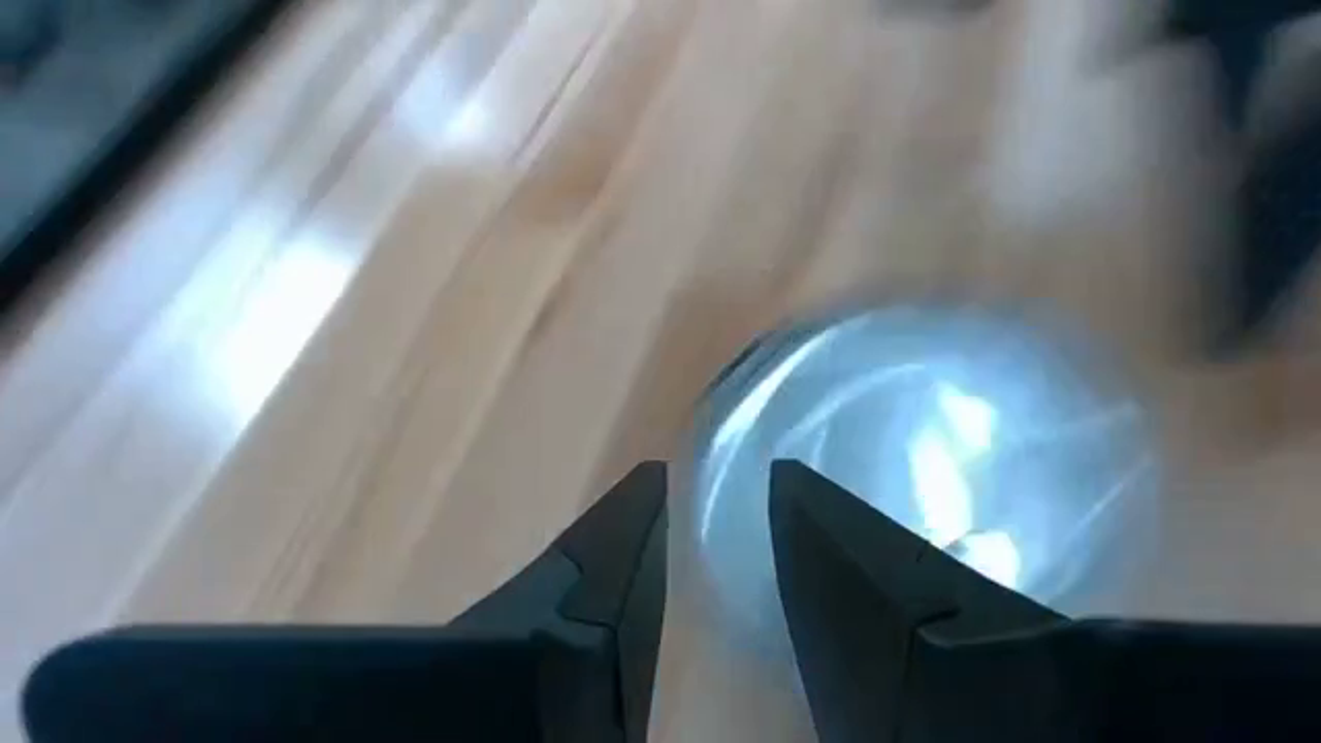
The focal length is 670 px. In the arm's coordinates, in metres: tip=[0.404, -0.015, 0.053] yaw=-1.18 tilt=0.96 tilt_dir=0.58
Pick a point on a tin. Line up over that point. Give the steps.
Tin: at (921, 465)
Going straight down, the gripper lands at: (776, 597)
Gap right in the image: about 0.038 m
Gap up in the image: about 0.026 m
Image right, in the arm's axes = (cos(yaw), sin(yaw)) = (cos(-1.18), sin(-1.18)) = (0.381, -0.925)
Image up, in the arm's axes = (-sin(yaw), cos(yaw)) = (0.925, 0.381)
Move = gap right * image right + gap up * image up = 0.038 * (0.381, -0.925) + 0.026 * (0.925, 0.381) = (0.039, -0.025) m
Target = tip + move = (0.404, -0.015) + (0.039, -0.025) = (0.443, -0.040) m
Length of the move = sqrt(0.039^2 + (-0.025)^2) = 0.046 m
Already lined up (within 0.02 m)? 0.046 >= 0.02, so no
